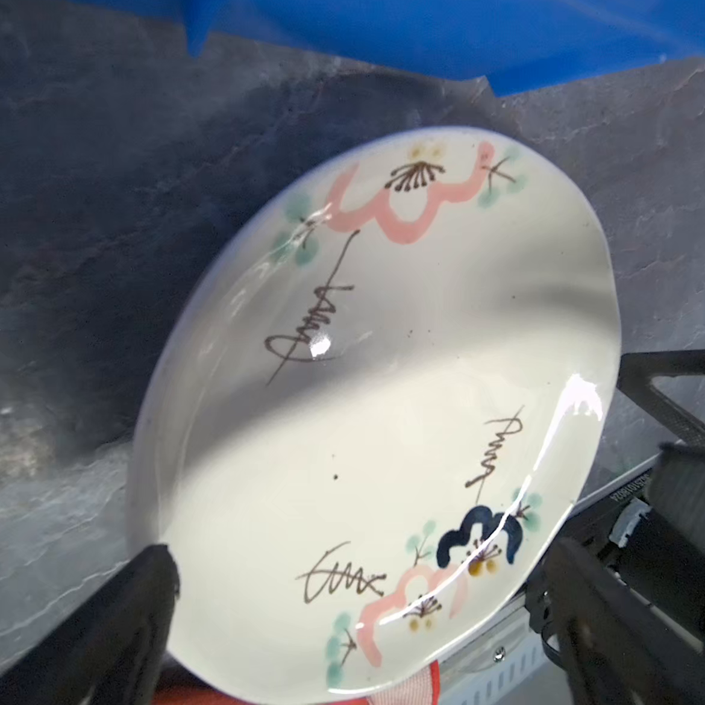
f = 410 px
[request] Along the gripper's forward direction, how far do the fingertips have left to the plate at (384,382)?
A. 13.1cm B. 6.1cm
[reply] B
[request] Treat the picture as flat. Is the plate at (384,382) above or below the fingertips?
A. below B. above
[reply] B
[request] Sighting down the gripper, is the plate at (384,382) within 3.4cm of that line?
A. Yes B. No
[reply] A
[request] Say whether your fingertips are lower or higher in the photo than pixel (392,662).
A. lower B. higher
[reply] B
